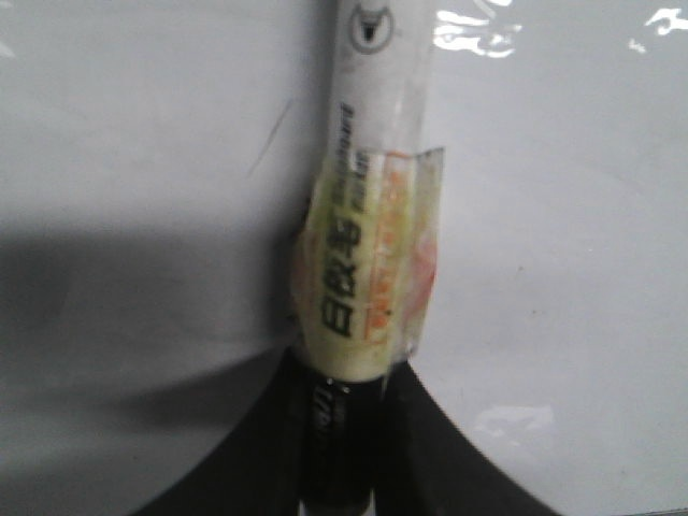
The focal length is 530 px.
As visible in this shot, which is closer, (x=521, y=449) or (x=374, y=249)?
(x=374, y=249)

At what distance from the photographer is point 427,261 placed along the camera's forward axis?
10.3cm

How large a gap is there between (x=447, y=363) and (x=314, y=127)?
0.07 m

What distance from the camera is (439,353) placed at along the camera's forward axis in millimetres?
131

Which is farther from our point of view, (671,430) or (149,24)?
(671,430)

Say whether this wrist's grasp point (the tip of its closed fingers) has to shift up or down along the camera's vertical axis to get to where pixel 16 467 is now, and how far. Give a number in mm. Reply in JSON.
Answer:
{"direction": "down", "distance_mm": 23}

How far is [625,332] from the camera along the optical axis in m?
0.14

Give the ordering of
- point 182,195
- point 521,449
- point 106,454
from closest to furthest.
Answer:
1. point 182,195
2. point 106,454
3. point 521,449

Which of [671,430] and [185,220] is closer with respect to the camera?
[185,220]

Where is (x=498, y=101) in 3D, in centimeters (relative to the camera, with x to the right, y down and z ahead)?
(3.0, -2.6, 10.4)

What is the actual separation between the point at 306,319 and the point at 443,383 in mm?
58

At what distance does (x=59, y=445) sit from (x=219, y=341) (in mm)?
48

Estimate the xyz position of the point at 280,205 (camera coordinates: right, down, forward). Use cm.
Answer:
(-1.3, -0.6, 10.8)

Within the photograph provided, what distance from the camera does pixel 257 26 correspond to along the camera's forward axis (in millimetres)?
92

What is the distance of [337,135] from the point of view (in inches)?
3.16

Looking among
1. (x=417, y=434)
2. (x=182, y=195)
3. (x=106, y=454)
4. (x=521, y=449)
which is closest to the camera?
(x=417, y=434)

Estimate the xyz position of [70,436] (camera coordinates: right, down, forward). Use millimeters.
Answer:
(-65, 48, 127)

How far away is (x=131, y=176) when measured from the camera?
102 mm

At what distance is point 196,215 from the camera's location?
0.11 metres

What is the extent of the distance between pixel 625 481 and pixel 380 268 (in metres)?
0.13

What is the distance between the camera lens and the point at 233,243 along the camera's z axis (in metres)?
0.11

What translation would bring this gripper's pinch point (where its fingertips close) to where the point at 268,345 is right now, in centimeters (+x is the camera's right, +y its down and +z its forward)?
(-1.7, -0.8, 0.6)

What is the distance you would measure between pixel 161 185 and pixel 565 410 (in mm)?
120

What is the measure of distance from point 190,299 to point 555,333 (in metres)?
0.09

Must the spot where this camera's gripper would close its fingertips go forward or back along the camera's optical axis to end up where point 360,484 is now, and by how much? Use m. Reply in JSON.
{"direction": "back", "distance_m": 0.019}

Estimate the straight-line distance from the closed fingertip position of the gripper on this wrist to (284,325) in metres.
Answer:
0.02

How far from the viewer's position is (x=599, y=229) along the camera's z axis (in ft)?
0.40
